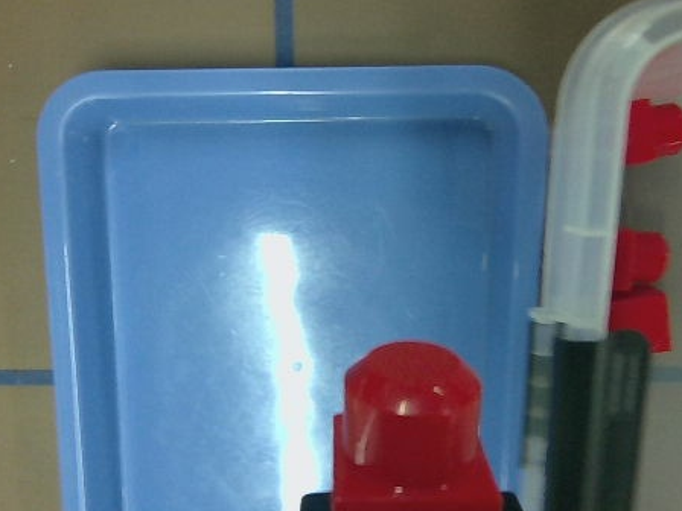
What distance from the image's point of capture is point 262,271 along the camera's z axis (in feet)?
1.33

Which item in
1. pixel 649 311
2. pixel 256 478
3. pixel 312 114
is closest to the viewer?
pixel 649 311

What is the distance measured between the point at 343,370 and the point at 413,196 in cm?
10.9

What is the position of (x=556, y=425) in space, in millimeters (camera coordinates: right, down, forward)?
(71, 56, 229)

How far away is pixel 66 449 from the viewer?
401 mm

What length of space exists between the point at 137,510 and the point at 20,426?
88 mm

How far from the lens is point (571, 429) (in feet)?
0.74

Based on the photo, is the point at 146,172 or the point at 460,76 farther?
the point at 146,172

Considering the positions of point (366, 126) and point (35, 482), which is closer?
point (366, 126)

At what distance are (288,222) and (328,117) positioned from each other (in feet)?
0.20

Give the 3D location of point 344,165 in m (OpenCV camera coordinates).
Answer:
(0.002, -0.050, 0.394)

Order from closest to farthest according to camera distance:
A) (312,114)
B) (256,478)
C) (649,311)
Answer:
1. (649,311)
2. (312,114)
3. (256,478)

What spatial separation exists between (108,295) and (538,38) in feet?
0.92

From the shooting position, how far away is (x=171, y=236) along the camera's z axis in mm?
407

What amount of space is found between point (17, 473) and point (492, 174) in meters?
0.34

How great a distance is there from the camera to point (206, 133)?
1.300 ft

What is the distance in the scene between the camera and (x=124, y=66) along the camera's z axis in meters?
0.40

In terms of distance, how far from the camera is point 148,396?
16.61 inches

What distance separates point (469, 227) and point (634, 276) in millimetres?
89

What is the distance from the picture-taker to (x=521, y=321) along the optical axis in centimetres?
36.9

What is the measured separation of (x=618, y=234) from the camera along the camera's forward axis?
355 mm

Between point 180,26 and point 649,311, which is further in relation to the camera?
point 180,26

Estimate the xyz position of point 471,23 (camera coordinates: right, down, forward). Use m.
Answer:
(0.069, -0.123, 0.380)
